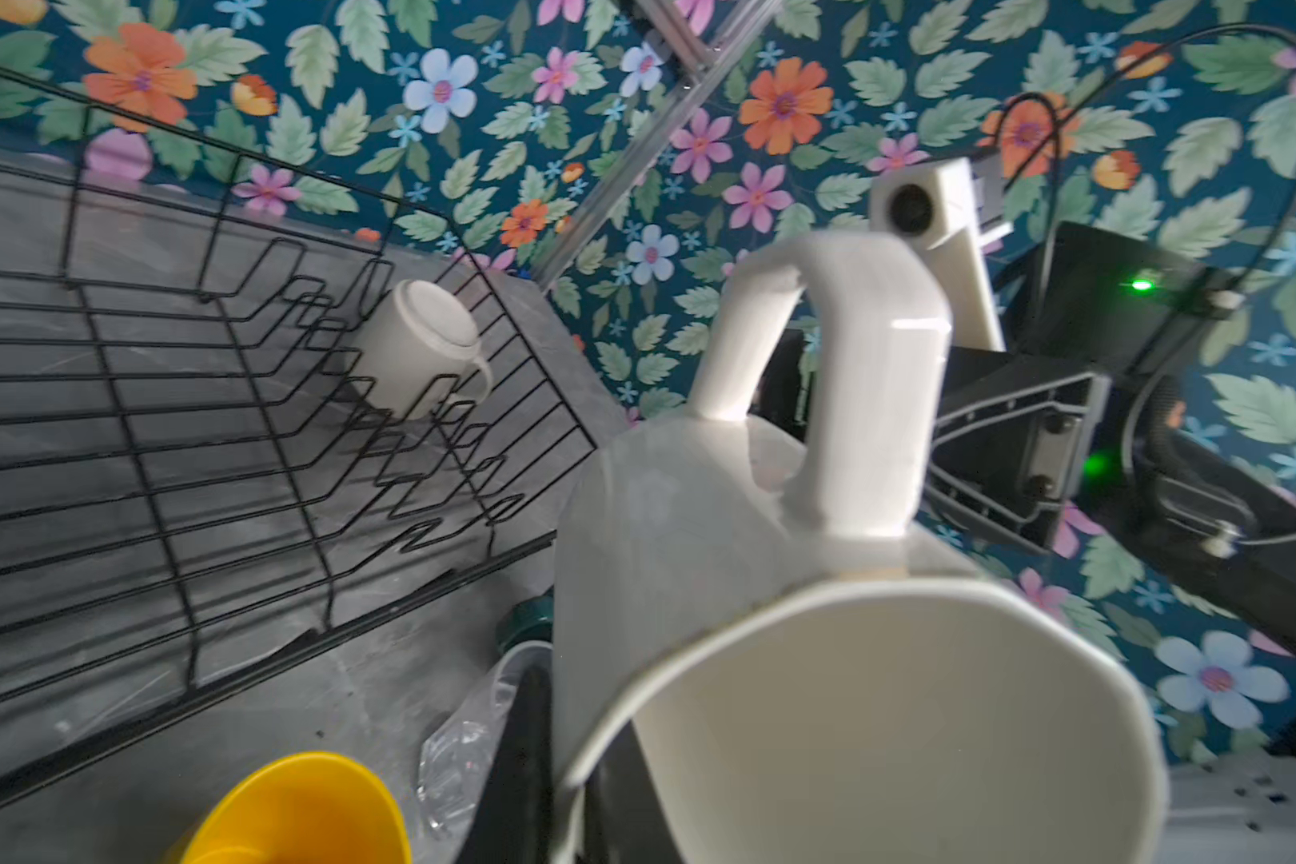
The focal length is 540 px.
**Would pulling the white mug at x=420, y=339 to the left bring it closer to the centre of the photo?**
No.

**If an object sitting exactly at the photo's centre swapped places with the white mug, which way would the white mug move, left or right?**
Right.

